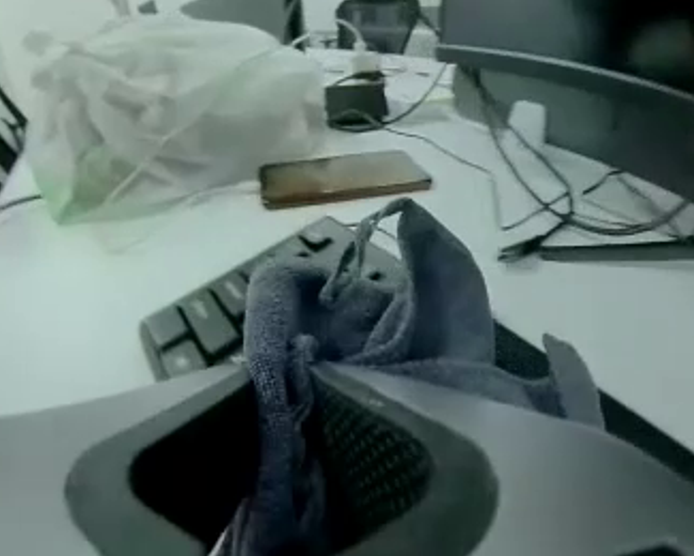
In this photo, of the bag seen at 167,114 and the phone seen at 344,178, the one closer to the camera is the bag.
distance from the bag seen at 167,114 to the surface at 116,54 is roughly 8 cm
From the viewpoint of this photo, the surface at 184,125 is 22 cm away.
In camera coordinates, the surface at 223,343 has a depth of 14 cm.
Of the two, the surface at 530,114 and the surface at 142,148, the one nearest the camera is the surface at 142,148.
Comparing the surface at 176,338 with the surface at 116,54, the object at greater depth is the surface at 116,54.
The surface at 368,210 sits 25 cm from the camera.
